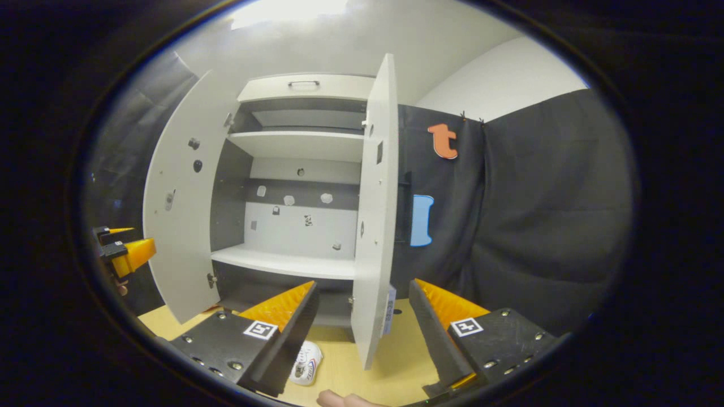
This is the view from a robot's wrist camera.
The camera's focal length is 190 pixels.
- distance camera to the spot at [306, 264] (mm): 530
- distance camera to the spot at [407, 264] (mm): 901
- distance camera to the spot at [222, 182] (mm): 472
- distance camera to the spot at [475, 103] (mm): 1007
- distance camera to the spot at [299, 98] (mm): 469
- distance camera to the spot at [262, 278] (mm): 631
- camera depth of the spot at [426, 276] (mm): 906
